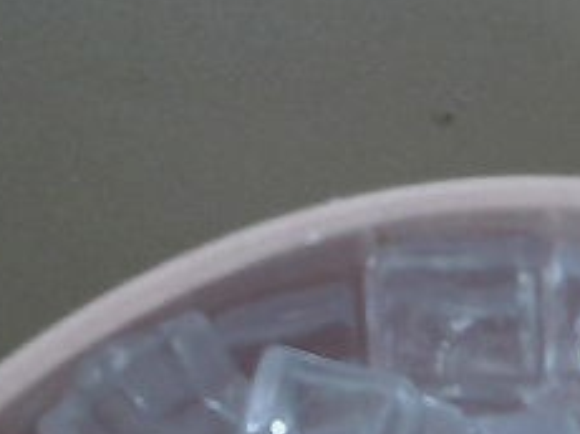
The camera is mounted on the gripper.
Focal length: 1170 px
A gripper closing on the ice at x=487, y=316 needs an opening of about 0.03 metres.
